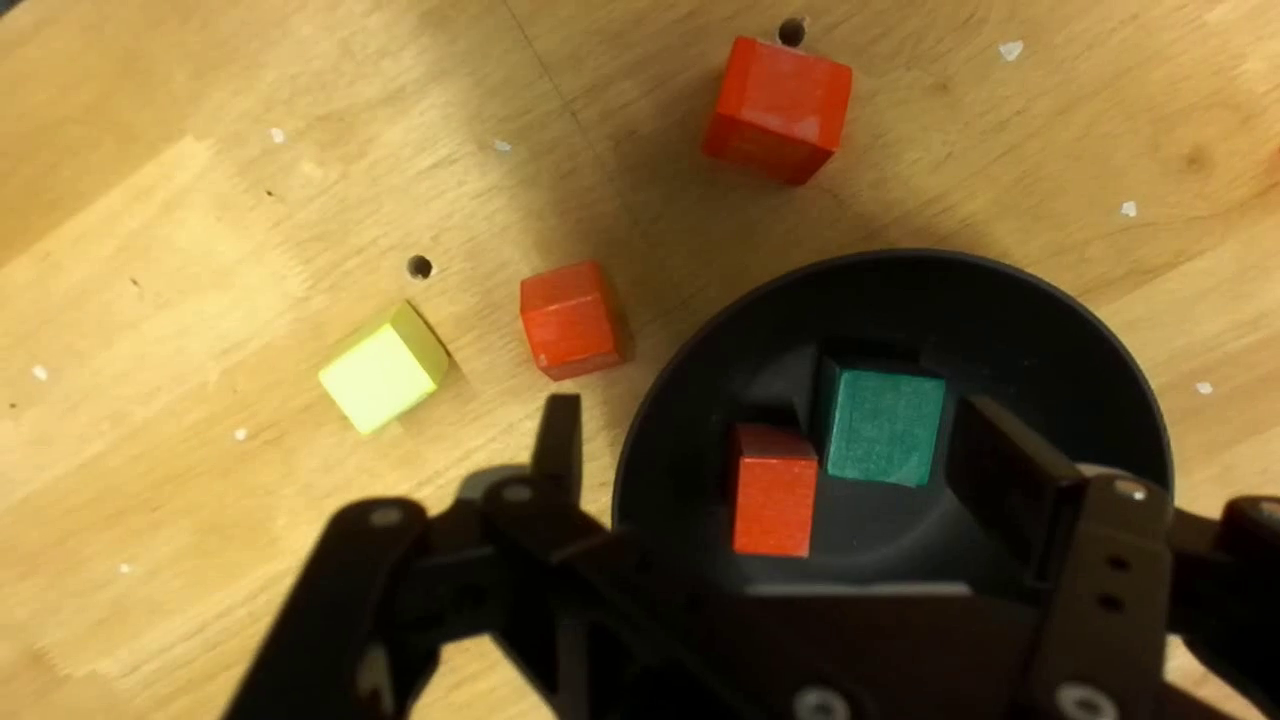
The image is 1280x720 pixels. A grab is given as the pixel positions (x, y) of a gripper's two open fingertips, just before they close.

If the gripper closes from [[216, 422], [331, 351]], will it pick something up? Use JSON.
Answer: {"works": false, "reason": "finger_hits_object"}

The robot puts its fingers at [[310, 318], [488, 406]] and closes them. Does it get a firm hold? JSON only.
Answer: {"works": true}

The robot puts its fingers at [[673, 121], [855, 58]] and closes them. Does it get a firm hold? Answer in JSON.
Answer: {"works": true}

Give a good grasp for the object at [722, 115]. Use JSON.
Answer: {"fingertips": [[685, 87], [856, 143]]}

